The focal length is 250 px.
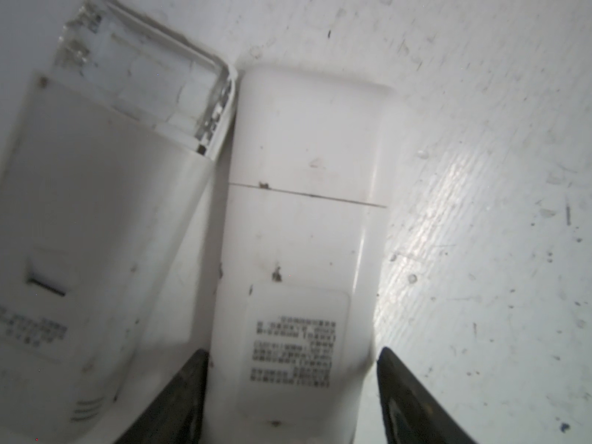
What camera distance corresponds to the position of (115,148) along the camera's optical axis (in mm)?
72

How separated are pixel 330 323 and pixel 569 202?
0.346 feet

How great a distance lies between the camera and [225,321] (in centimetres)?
7.9

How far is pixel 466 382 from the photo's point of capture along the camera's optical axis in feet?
0.345

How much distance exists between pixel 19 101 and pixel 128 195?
0.054 m

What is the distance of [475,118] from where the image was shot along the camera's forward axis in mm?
93

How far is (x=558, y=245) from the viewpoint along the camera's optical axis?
0.332 ft

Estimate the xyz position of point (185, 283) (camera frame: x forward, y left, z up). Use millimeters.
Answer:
(94, 42, -22)

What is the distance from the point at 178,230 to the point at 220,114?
3.8 centimetres

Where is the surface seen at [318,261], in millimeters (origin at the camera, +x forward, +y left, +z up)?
(79, -7, -12)

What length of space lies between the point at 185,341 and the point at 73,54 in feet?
0.333

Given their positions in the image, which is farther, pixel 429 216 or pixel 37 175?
pixel 429 216

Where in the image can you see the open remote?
[73,230]

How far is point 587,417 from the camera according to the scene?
11.1 cm

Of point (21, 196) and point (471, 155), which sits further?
point (471, 155)

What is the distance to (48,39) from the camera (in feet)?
0.264

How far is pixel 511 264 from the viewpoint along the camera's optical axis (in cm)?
10.1

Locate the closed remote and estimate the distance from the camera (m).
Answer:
[304,192], 0.077 m
